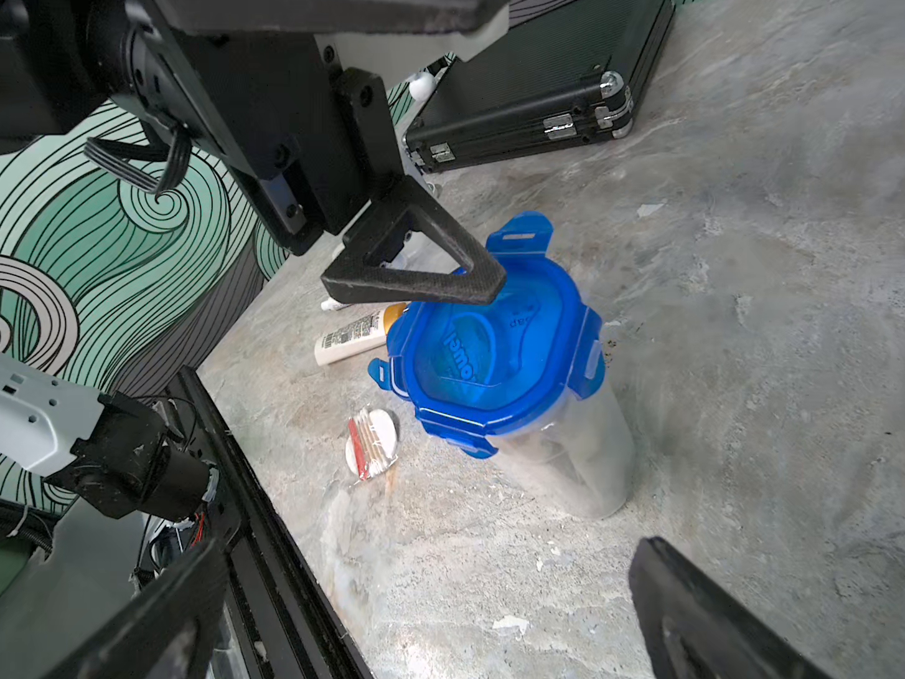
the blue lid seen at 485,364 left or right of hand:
Right
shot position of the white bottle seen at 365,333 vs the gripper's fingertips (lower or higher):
Higher
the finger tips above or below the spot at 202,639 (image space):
Above
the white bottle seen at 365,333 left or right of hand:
Left
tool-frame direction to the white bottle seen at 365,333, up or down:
Down
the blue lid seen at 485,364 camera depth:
18.3cm
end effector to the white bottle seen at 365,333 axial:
33.9cm
